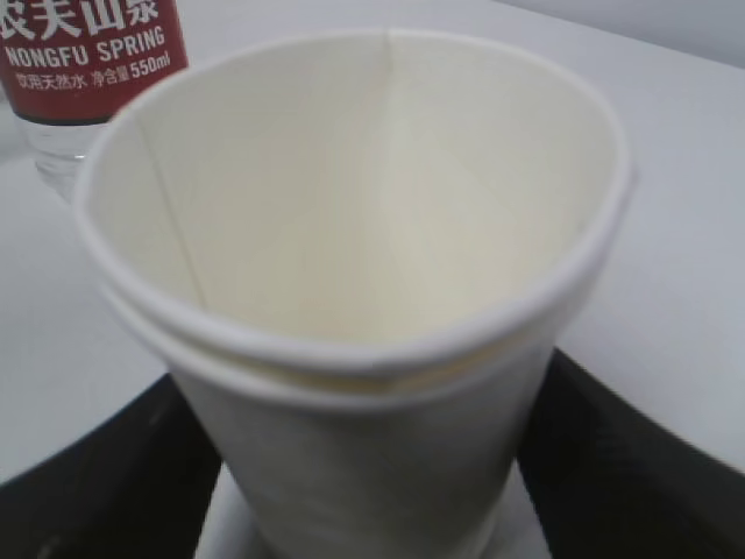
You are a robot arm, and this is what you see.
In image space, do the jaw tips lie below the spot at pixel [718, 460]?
no
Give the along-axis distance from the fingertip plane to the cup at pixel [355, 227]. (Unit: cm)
2 cm
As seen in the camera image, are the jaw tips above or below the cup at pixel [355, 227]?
below
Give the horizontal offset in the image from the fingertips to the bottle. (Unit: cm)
9 cm to the left
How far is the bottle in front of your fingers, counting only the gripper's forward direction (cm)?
9 cm
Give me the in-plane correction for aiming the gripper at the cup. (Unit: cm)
0 cm to the left, 3 cm up
